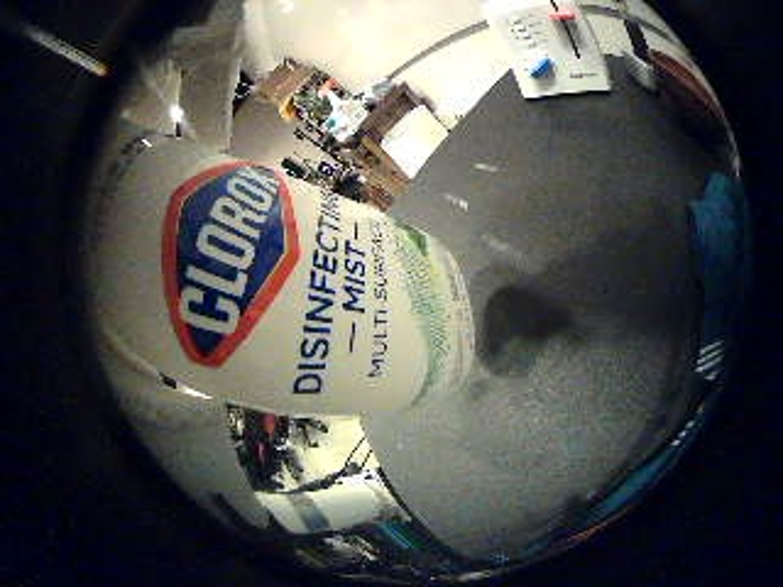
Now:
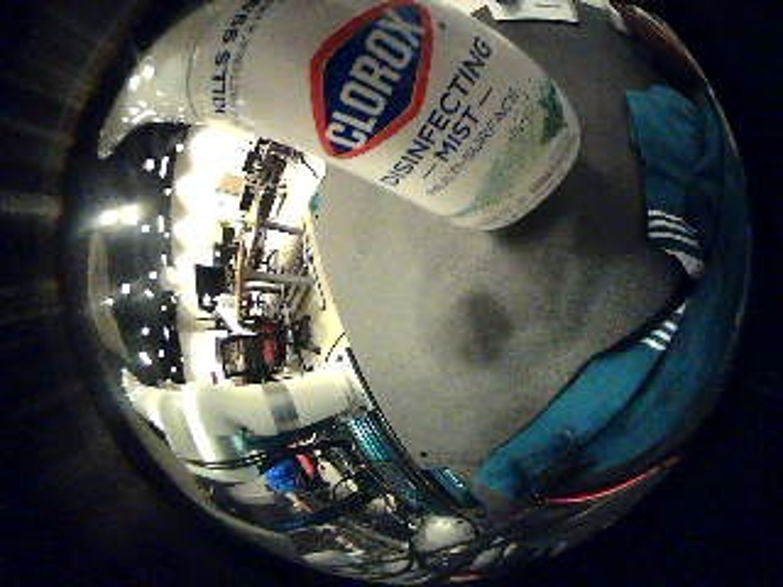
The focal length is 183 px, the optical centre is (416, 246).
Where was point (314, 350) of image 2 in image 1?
[321, 428]
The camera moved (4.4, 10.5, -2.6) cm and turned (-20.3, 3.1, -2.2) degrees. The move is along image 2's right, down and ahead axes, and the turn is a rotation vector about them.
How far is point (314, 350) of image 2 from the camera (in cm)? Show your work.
Same point in image 1: (321, 428)
Lens distortion: too large to triangulate
Depth ≈ 161.7 cm
